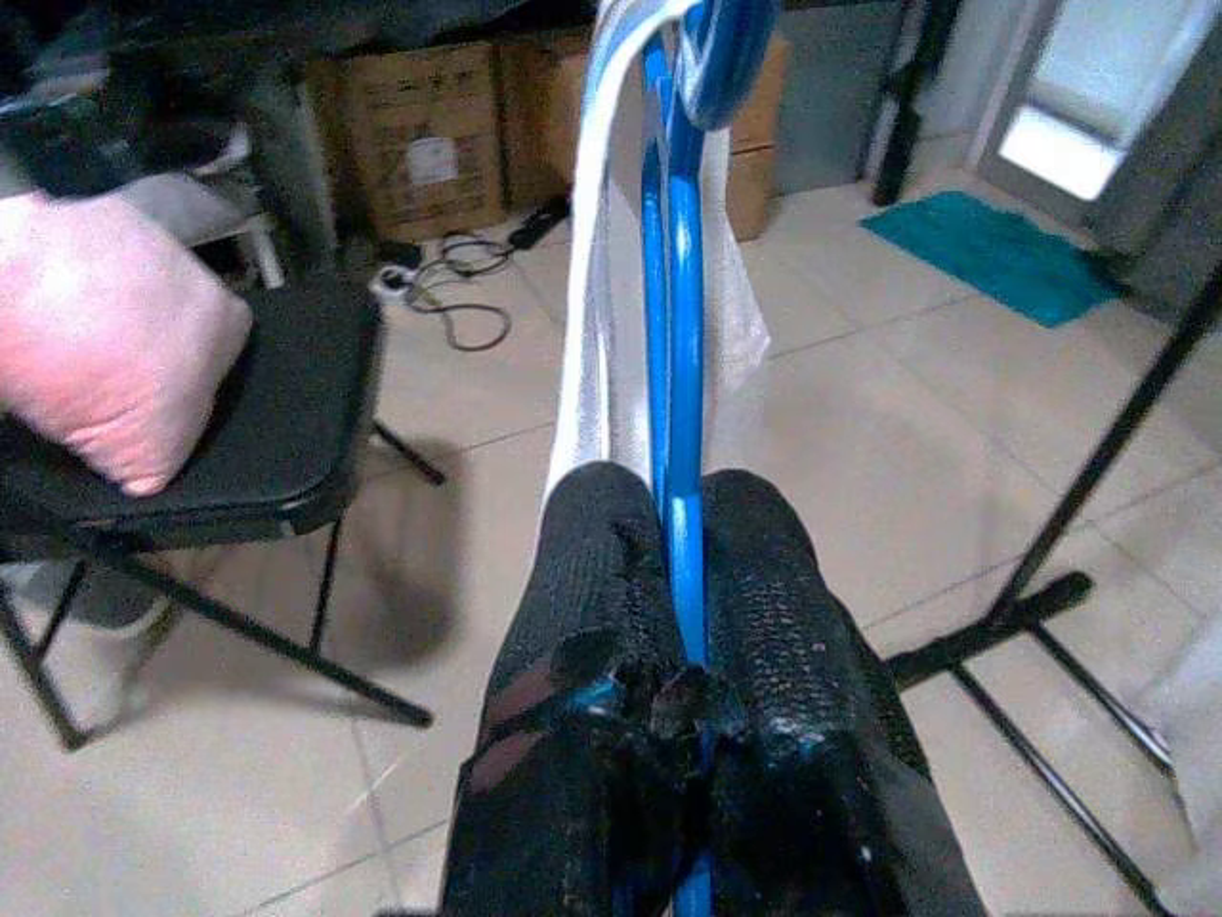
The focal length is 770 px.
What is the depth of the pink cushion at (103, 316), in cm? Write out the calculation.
Actual span ≈ 22.3 cm
Endpoints: (28, 425), (162, 231)
Span in pixels = √((162 − 28)² + (425 − 231)²) = 236 px
Distance = focal length × actual span ÷ span in pixels = 770 × 22.3 ÷ 236 = 72.8 cm
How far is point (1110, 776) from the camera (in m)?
0.871
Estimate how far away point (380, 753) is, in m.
0.932
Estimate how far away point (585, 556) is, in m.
0.073
